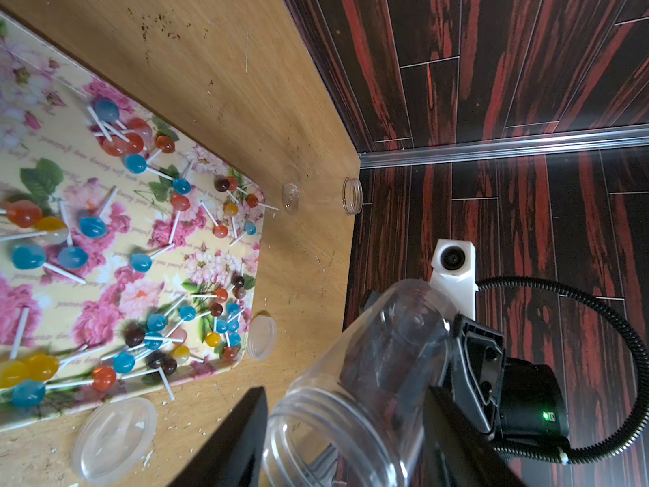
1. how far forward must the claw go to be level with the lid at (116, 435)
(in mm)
68 mm more.
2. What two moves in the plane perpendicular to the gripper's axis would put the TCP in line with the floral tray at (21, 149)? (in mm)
In the gripper frame, pointing the fingers straight at the floral tray at (21, 149) calls for a shift of 192 mm to the left and 63 mm up.
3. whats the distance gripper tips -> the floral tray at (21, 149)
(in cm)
Estimated at 22.9 cm.
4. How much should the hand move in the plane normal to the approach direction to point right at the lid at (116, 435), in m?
Aligning the claw with the lid at (116, 435) in the tool frame takes 0.179 m to the left and 0.135 m down.
